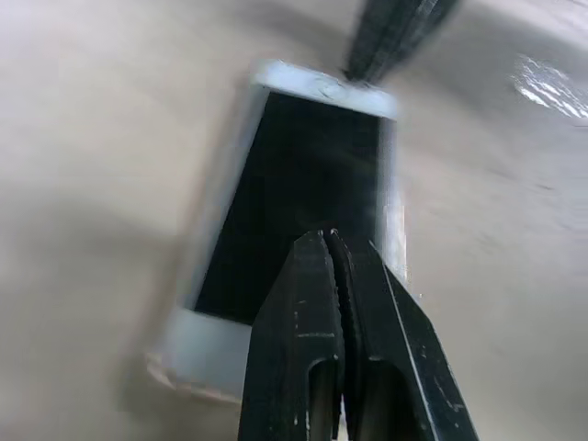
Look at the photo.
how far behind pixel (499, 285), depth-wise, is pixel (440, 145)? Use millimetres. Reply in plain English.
The distance from the camera to pixel (440, 145) minus the distance to pixel (499, 285) comes out to 30 millimetres.
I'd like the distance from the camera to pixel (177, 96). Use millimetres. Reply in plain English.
Pixel (177, 96) appears at a camera distance of 132 millimetres.
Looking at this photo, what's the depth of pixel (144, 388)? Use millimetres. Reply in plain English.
From the lens, pixel (144, 388) is about 82 millimetres away.
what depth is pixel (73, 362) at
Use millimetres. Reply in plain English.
From where the picture was taken, pixel (73, 362) is about 82 millimetres away.
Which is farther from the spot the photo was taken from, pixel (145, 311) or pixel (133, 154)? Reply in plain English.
Of the pair pixel (145, 311) and pixel (133, 154), the one farther out is pixel (133, 154).
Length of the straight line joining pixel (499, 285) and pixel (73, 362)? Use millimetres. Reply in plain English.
The actual distance between pixel (499, 285) and pixel (73, 362) is close to 124 millimetres.
